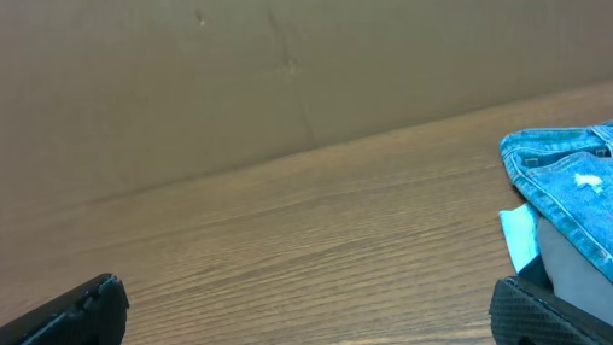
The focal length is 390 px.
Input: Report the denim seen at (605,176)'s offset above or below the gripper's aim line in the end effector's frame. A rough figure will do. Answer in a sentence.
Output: Go 84 millimetres down.
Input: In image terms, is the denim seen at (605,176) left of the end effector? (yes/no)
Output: no
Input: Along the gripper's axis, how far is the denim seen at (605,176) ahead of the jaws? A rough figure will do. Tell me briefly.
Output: Around 222 millimetres to go.
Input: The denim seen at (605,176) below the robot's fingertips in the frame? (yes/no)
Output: No.
